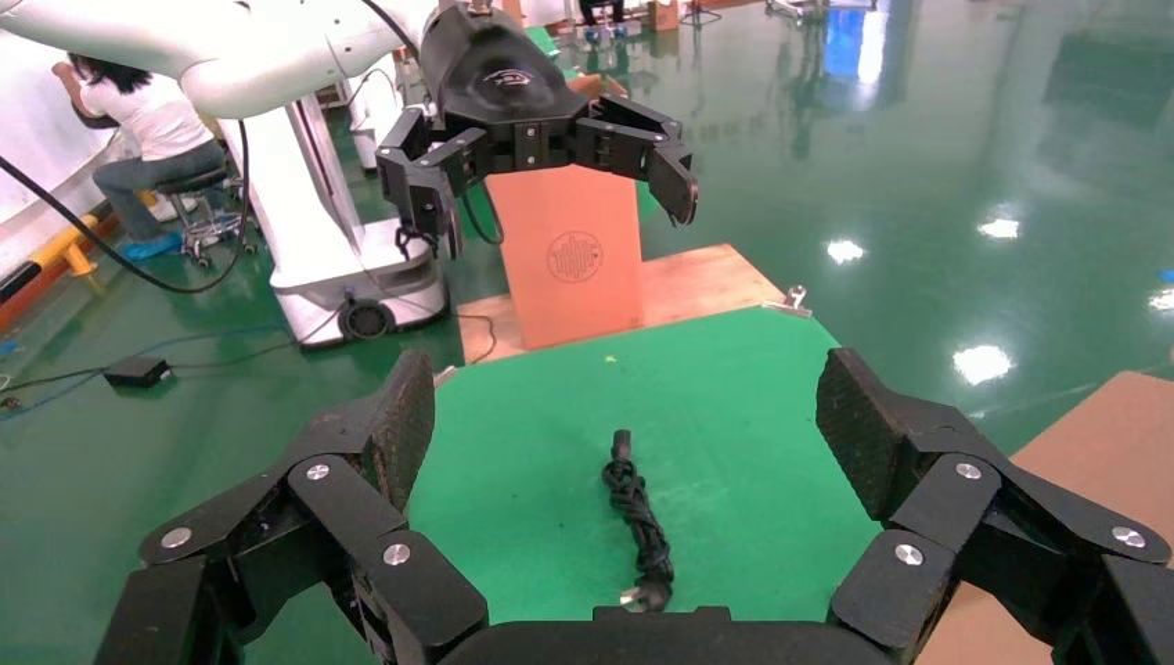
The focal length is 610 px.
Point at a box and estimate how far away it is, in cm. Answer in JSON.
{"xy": [568, 215], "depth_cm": 159.4}
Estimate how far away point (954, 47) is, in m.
3.795
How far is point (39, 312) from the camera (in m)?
2.755
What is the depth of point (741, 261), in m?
2.071
